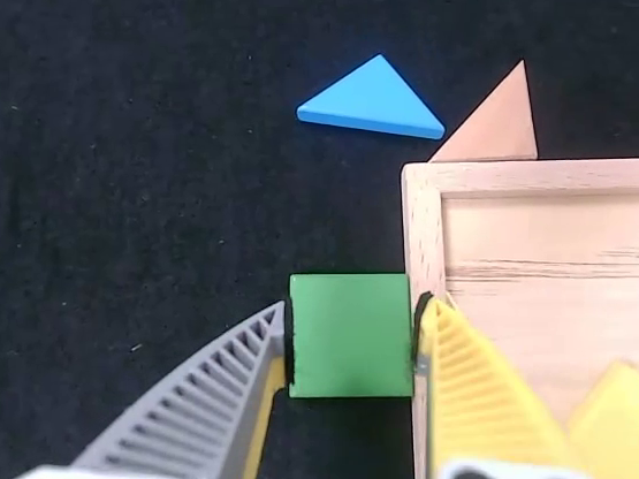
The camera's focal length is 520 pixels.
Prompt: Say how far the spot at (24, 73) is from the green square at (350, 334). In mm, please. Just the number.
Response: 138

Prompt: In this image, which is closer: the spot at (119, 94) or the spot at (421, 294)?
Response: spot at (421, 294)

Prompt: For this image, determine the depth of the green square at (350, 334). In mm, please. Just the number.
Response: 141

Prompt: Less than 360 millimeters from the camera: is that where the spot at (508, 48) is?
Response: Yes.

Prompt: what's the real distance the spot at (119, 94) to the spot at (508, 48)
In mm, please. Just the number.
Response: 130

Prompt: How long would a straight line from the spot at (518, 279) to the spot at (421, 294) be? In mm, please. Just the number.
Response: 35

